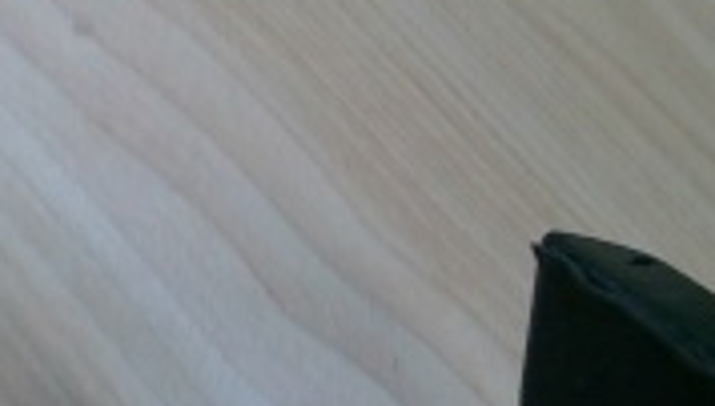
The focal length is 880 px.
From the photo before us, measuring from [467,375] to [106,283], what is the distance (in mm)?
73

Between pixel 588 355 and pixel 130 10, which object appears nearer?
pixel 588 355

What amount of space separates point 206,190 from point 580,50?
0.111 meters

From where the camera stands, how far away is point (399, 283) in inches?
7.13

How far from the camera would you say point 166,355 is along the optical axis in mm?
153

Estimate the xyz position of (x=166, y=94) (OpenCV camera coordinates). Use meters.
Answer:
(-0.039, -0.022, 0.175)

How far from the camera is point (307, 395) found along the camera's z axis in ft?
0.531

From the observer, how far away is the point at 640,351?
0.085 metres

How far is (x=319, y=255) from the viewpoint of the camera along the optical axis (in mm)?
176

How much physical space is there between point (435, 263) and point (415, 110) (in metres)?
0.037

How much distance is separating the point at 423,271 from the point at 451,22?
0.067 meters

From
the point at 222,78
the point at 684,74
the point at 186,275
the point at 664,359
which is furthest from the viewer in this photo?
the point at 684,74

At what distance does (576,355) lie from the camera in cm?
9.4

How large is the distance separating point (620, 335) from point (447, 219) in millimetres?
106

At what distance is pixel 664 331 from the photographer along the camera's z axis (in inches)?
3.23

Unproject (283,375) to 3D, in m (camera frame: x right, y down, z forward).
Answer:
(-0.014, 0.032, 0.161)

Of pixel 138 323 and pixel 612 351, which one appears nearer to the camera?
pixel 612 351

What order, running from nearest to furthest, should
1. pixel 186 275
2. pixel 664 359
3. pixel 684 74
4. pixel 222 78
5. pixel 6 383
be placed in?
pixel 664 359
pixel 6 383
pixel 186 275
pixel 222 78
pixel 684 74

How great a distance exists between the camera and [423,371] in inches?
6.88

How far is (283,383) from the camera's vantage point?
0.161 meters

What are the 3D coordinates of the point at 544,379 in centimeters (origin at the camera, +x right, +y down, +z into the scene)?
(2.0, 1.9, 10.0)

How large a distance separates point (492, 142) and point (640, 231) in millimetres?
40

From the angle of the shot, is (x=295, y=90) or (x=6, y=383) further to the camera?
(x=295, y=90)
